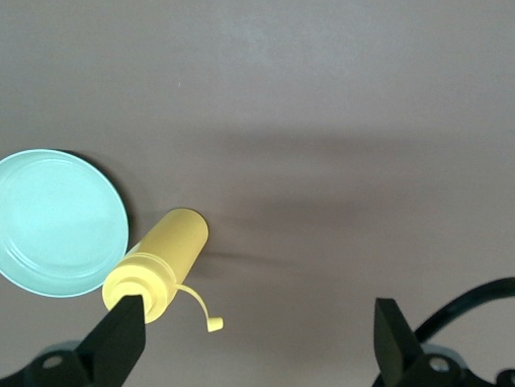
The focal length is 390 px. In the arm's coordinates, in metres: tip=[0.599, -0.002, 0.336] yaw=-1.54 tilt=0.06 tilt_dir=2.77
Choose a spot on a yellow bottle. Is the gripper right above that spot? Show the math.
Yellow bottle: at (152, 273)
Spot straight below the gripper: (284, 164)
Offset right in the picture ≈ -0.116 m
Offset up in the picture ≈ -0.069 m
Picture right, in the arm's axes = (cos(yaw), sin(yaw)) = (cos(-1.54), sin(-1.54)) = (0.031, -1.000)
Picture up, in the arm's axes = (-sin(yaw), cos(yaw)) = (1.000, 0.031)
Move = offset right × picture right + offset up × picture up = -0.116 × (0.031, -1.000) + (-0.069) × (1.000, 0.031) = (-0.073, 0.114) m
Target = tip + move = (0.599, -0.002) + (-0.073, 0.114) = (0.526, 0.112) m
Distance to move = √((-0.073)² + 0.114²) = 0.135 m
Lined up (within 0.02 m)? 0.135 ≥ 0.02, so no
